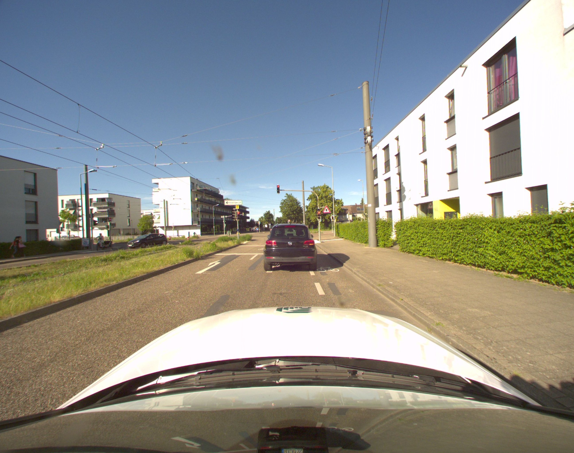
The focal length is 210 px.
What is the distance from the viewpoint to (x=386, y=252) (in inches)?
408

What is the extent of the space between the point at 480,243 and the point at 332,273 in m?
4.22

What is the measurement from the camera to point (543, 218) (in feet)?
14.9

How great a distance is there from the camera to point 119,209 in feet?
213

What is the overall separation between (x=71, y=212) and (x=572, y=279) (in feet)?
290

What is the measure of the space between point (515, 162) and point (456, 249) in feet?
16.5

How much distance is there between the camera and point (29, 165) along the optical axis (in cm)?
2171

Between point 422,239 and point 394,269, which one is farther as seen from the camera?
point 422,239

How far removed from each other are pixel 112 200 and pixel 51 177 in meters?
46.6

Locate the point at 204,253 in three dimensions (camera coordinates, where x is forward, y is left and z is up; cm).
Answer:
(1173, 472, -151)

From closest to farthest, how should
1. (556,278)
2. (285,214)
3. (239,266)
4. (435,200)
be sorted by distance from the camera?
(556,278) → (239,266) → (435,200) → (285,214)

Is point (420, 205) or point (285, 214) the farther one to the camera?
point (285, 214)

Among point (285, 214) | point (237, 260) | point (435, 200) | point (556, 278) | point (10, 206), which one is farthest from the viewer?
point (285, 214)

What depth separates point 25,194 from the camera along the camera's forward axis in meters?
21.3

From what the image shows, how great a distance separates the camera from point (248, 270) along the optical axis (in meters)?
7.55

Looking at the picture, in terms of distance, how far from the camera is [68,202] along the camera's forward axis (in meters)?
60.7

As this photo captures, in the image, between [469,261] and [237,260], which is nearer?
[469,261]

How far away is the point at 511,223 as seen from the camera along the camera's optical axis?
513 cm

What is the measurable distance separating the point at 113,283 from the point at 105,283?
0.18 metres

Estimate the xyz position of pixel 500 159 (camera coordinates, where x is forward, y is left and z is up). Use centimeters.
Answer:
(910, -886, 274)

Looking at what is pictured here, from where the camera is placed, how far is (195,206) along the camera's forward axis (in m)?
61.6

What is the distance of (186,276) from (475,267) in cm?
873

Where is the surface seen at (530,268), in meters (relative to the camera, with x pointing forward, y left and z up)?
(4.77, -5.31, -0.94)
